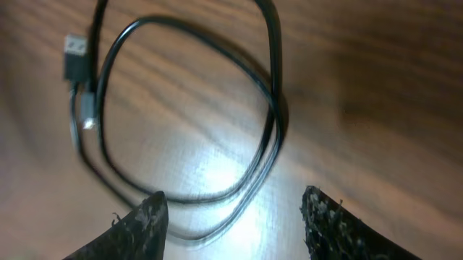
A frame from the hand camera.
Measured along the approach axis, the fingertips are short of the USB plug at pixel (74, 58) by 11.1 centimeters.
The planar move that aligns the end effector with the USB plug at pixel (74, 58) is 11.8 centimeters to the left and 4.7 centimeters up.
